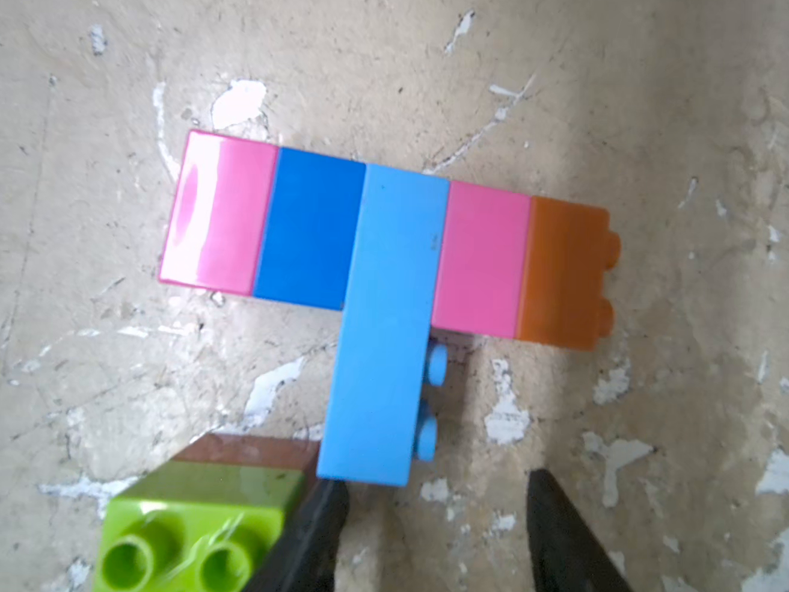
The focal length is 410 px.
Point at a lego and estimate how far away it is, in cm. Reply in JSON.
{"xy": [313, 211], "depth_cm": 8.8}
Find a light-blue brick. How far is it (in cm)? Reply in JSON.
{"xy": [373, 409], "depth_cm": 8.6}
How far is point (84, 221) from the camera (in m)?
0.11
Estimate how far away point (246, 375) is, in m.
0.11
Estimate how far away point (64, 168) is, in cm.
11.3
